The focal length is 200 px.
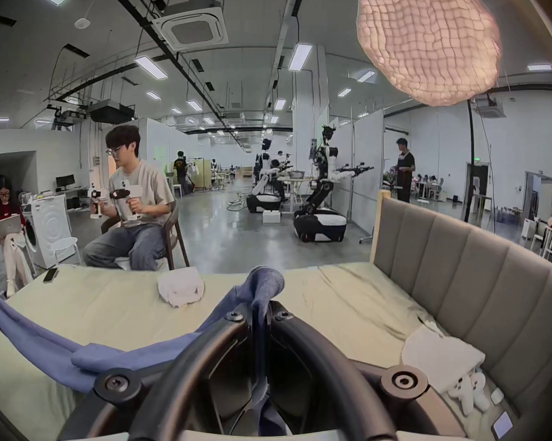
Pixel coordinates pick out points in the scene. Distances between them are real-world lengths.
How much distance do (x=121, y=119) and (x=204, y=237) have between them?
6.08m

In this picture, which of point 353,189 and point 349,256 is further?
point 353,189

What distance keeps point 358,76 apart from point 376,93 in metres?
1.16

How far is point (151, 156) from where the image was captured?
569.5 cm

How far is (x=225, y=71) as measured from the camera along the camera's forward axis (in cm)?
527.1

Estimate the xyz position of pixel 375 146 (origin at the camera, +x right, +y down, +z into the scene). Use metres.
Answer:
(1.330, -0.969, 2.279)

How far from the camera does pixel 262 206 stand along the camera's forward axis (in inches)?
150.70

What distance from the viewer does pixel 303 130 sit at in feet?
17.38

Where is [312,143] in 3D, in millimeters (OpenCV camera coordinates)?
(1056, -2208, 5315)

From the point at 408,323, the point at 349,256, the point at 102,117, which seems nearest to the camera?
the point at 408,323

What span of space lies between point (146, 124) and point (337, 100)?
22.156 ft

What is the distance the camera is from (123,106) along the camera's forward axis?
14.601ft

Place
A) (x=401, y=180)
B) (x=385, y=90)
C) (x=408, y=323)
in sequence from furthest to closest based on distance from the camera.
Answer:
1. (x=385, y=90)
2. (x=401, y=180)
3. (x=408, y=323)

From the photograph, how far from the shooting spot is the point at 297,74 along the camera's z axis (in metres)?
4.88

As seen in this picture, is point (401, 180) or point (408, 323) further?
point (401, 180)

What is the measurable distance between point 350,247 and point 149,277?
218.9cm

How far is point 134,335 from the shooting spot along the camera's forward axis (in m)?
0.44

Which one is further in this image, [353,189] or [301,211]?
[353,189]

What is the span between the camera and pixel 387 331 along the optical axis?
0.49 metres

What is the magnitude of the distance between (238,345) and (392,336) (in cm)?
63.1

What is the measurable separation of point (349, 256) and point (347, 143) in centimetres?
208.6

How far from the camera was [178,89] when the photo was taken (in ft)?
17.48

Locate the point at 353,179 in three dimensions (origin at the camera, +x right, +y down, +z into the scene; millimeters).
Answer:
(1317, -695, 3140)
